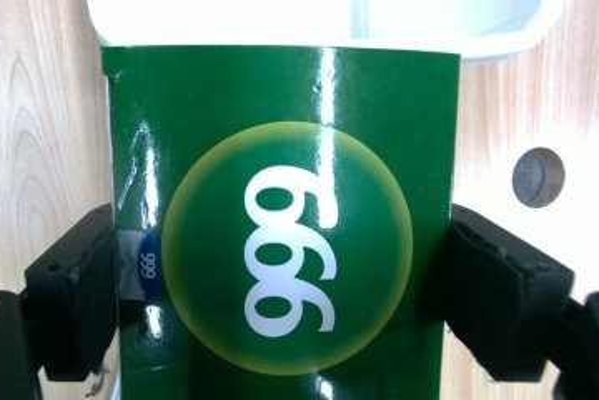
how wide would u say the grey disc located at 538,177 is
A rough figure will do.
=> 5 centimeters.
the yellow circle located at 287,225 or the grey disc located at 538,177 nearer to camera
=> The yellow circle.
